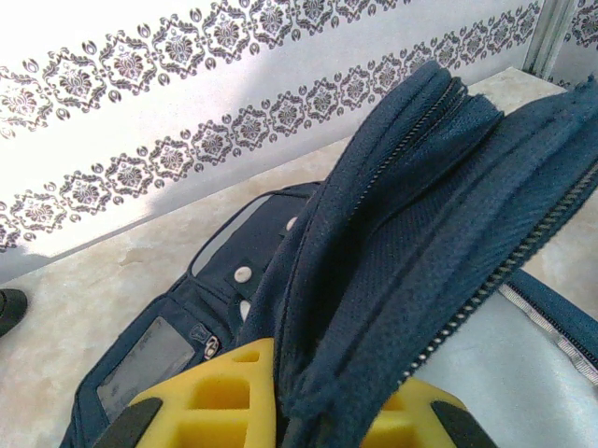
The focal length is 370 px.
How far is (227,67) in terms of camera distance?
1.520 feet

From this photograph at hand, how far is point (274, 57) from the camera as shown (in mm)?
483

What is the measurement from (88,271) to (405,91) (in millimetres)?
505

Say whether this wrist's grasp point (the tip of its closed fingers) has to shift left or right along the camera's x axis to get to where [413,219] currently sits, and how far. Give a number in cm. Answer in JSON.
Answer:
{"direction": "right", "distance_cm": 2.3}

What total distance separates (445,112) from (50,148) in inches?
18.77

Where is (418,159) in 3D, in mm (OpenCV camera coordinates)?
(26, -14, 76)

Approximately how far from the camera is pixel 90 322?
16.81 inches

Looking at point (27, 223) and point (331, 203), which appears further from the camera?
point (27, 223)

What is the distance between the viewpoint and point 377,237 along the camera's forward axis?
77 mm

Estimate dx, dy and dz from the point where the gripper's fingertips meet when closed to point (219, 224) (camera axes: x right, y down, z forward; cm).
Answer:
(-10.2, -3.8, 41.4)

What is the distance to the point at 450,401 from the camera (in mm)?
64

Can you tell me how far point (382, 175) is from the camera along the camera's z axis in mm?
78

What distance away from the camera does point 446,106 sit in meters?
0.077

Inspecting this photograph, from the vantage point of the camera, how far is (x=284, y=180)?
55.2 cm

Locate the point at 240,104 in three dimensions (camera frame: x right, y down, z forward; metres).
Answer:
(-0.071, -0.168, 0.501)

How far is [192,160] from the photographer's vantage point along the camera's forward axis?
52.1cm

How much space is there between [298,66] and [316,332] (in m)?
0.491

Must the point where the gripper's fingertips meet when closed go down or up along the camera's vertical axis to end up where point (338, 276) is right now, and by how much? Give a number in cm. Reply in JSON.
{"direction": "up", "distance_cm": 2.3}

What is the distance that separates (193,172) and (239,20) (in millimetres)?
210

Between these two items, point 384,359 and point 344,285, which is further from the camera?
point 344,285

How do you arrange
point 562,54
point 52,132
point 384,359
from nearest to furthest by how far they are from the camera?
point 384,359 → point 52,132 → point 562,54

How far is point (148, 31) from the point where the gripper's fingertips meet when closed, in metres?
0.427

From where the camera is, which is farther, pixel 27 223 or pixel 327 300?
pixel 27 223

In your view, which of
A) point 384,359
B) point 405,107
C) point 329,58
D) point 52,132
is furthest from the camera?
point 329,58

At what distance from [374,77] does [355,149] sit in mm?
549

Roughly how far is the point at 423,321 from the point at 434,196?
27 mm

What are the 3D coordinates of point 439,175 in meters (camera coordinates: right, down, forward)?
(0.029, -0.010, 0.073)
